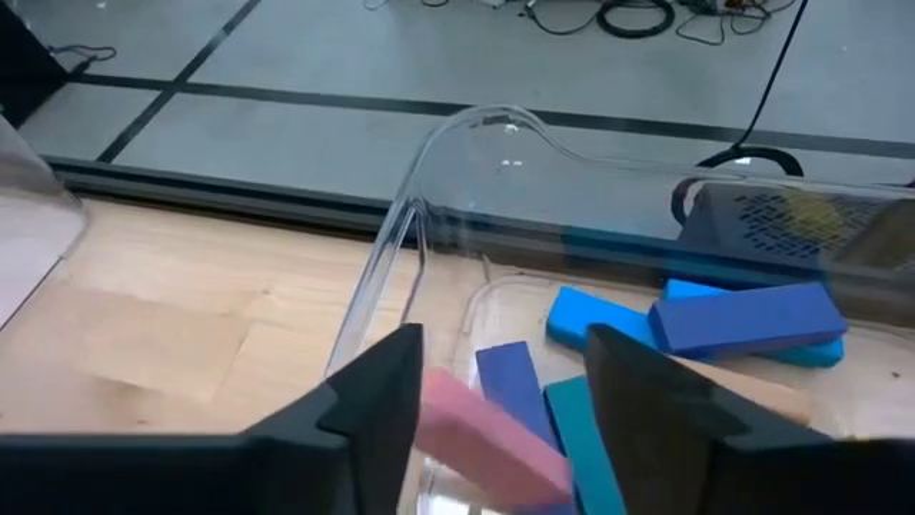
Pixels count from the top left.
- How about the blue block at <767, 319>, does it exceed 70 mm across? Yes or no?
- no
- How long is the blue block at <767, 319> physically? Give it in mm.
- about 78 mm
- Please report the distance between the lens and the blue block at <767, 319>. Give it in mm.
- about 201 mm
